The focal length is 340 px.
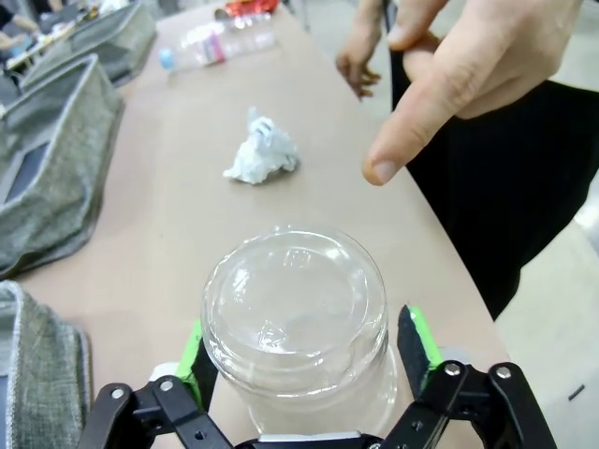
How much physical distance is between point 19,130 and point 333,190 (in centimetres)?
50.9

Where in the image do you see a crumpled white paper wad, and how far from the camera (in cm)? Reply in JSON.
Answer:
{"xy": [262, 154], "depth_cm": 26.1}

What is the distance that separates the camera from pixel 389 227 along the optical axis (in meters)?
0.237

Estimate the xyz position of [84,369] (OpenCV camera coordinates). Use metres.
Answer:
(-0.151, 0.098, 0.195)

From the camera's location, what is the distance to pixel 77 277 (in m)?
0.252

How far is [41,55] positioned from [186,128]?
7.046 ft

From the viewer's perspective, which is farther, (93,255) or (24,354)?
(93,255)

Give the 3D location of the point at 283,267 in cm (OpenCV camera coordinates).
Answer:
(-0.5, 1.2, 11.2)

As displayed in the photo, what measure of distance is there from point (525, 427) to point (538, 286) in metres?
1.219

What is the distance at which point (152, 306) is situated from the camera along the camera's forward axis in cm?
22.7

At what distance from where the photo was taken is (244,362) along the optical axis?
0.315 ft

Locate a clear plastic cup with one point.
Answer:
[294, 317]

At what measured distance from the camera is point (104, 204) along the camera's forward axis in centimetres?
30.2

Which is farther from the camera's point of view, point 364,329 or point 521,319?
point 521,319

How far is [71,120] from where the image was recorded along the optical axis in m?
0.276

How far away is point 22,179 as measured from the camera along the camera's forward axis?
1.200ft

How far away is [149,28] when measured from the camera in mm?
562

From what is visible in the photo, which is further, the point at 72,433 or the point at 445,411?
the point at 72,433

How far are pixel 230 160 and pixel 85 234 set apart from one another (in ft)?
0.505
